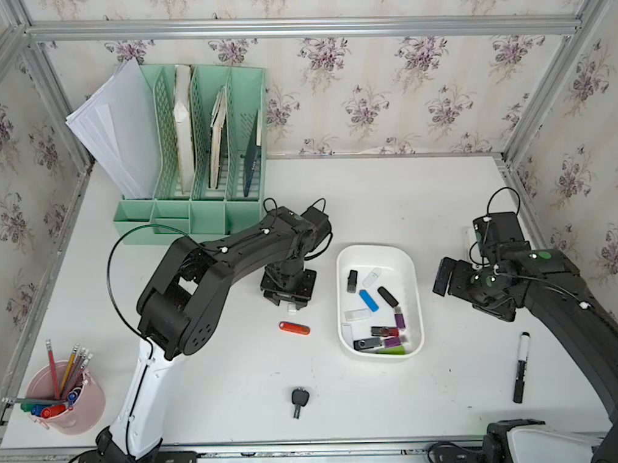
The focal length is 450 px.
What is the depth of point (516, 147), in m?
1.24
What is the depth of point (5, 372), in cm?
90.2
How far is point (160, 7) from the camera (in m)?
0.95
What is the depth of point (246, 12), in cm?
97.1
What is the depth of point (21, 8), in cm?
91.4
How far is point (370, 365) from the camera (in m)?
0.87
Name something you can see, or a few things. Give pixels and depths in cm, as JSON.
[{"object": "pink pen cup", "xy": [42, 390], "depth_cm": 76.7}, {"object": "black car key", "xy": [299, 397], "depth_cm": 80.3}, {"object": "white book in organizer", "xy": [182, 112], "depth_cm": 94.0}, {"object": "white paper stack", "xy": [117, 123], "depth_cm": 96.5}, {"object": "beige notebook in organizer", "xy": [217, 147], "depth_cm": 104.3}]
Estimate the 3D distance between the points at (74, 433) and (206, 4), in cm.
87.4
